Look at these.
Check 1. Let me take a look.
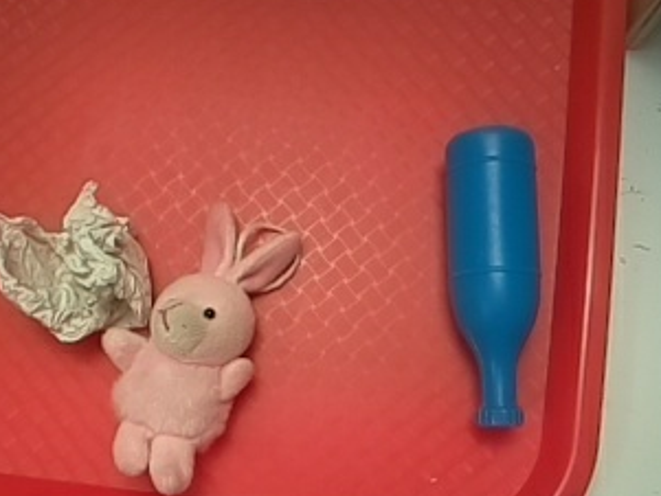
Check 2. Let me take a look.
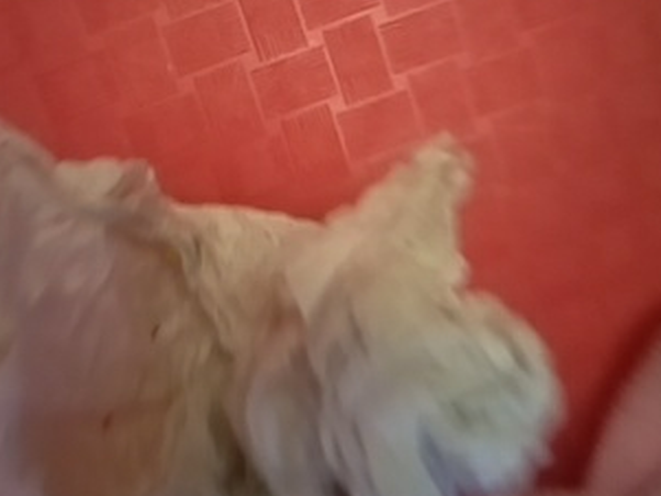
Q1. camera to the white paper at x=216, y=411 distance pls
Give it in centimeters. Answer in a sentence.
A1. Relative to the camera, the white paper at x=216, y=411 sits at a depth of 7.1 cm.

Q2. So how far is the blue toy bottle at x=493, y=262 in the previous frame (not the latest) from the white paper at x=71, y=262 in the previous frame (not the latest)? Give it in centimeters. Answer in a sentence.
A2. The 3D distance between the blue toy bottle at x=493, y=262 in the previous frame (not the latest) and the white paper at x=71, y=262 in the previous frame (not the latest) comes to 15.1 cm.

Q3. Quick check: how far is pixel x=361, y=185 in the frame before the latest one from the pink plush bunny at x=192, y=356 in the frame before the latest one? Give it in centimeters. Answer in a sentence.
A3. The distance of pixel x=361, y=185 in the frame before the latest one from the pink plush bunny at x=192, y=356 in the frame before the latest one is about 9.9 cm.

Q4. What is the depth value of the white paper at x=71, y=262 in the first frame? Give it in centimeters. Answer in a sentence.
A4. The white paper at x=71, y=262 in the first frame appears at a camera distance of 25.8 cm.

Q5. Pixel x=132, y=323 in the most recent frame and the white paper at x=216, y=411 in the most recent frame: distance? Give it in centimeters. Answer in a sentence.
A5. The direct distance between pixel x=132, y=323 in the most recent frame and the white paper at x=216, y=411 in the most recent frame works out to 1.2 cm.

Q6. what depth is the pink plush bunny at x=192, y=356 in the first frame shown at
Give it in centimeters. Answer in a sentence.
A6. From the lens, the pink plush bunny at x=192, y=356 in the first frame shown is about 24.9 cm away.

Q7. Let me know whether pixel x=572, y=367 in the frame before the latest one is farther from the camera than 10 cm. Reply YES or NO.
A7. YES

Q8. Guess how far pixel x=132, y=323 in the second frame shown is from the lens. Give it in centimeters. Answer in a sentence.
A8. From where the picture was taken, pixel x=132, y=323 in the second frame shown is about 7.1 cm away.

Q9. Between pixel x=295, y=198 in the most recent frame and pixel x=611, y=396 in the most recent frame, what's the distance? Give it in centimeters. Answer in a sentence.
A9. The Euclidean distance from pixel x=295, y=198 in the most recent frame to pixel x=611, y=396 in the most recent frame measures 5.0 cm.

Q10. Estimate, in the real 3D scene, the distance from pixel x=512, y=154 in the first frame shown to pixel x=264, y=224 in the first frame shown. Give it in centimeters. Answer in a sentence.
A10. The direct distance between pixel x=512, y=154 in the first frame shown and pixel x=264, y=224 in the first frame shown works out to 9.5 cm.

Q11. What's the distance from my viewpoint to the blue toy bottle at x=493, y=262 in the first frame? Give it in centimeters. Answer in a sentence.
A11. The range from the camera to the blue toy bottle at x=493, y=262 in the first frame is 26.3 cm.

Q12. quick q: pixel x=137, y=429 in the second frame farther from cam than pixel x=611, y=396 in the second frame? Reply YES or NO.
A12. NO

